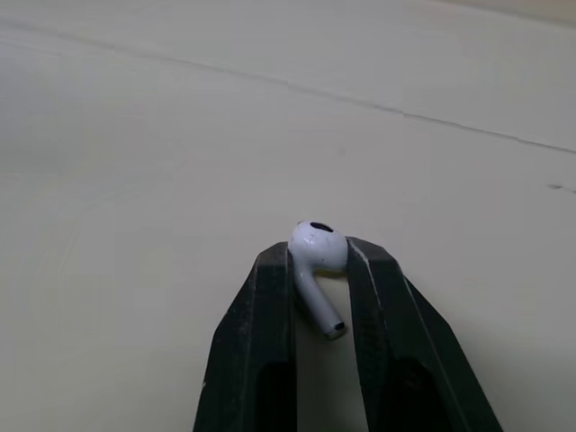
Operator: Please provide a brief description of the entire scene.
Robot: Two dark gripper fingers extend from the bottom of the view and are positioned around a white wireless earbud. Behind them is a plain, pale surface crossed by a thin line in its upper part. The surroundings are otherwise largely empty.
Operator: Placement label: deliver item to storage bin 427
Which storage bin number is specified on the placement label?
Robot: Bin 427
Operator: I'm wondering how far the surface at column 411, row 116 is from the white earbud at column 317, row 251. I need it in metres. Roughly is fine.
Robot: About 0.10 m
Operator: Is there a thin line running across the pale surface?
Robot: Yes, there is.
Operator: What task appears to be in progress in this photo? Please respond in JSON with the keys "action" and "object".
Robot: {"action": "grasping", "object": "white wireless earbud"}
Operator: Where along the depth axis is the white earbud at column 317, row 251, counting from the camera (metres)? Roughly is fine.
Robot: About 0.09 m
